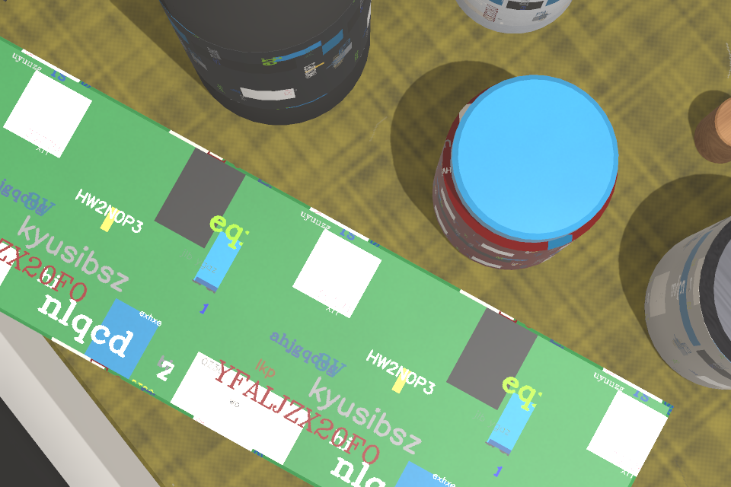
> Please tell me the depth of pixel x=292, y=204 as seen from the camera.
377 mm
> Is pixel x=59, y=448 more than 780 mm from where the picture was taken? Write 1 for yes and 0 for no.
1
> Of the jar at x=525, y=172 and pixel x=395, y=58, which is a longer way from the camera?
pixel x=395, y=58
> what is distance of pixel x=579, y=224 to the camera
582 mm
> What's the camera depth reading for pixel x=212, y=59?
583 mm
